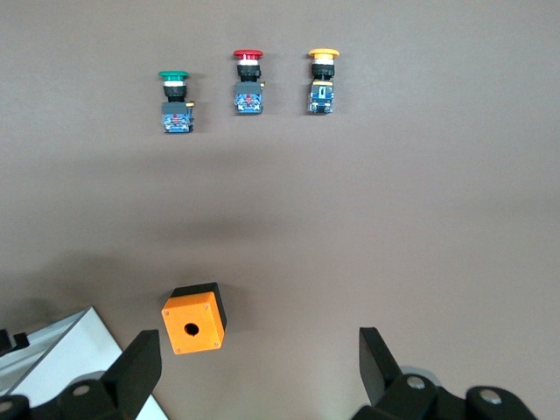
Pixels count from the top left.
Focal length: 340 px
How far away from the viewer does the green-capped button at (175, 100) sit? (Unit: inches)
17.3in
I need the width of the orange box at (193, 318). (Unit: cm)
8.8cm
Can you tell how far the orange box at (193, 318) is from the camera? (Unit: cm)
48.6cm
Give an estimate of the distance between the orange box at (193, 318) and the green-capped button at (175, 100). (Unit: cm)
30.2cm
